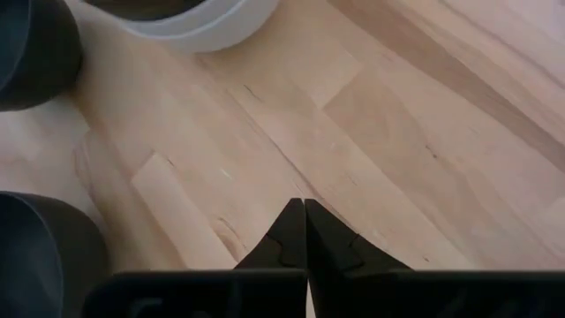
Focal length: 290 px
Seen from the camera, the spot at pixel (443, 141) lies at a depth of 203 mm.
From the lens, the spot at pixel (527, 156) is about 188 mm away.
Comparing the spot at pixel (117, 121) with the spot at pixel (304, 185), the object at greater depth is the spot at pixel (117, 121).
